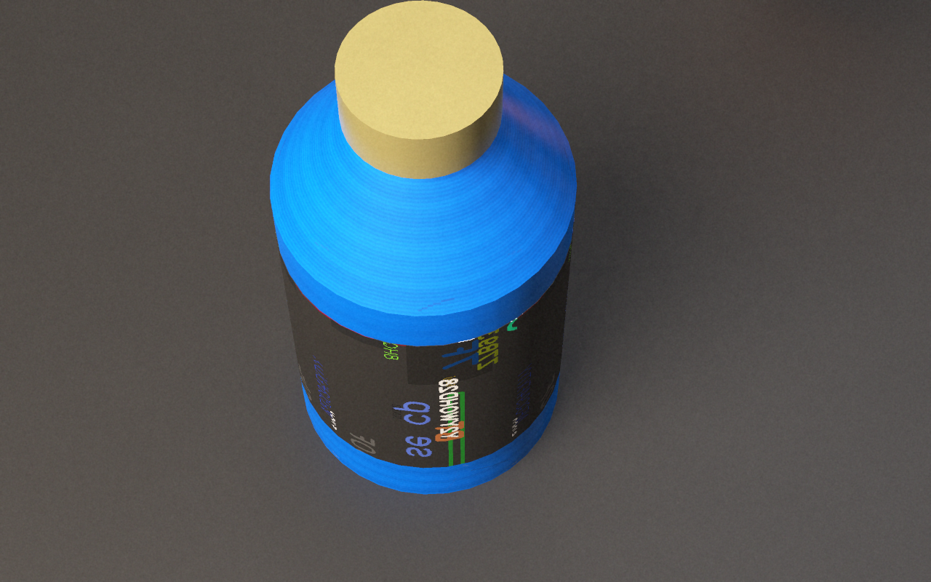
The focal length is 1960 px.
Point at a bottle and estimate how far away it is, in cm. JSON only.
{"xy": [425, 252], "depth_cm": 36.0}
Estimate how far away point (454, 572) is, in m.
0.432
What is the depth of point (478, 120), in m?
0.343
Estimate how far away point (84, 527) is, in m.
0.438
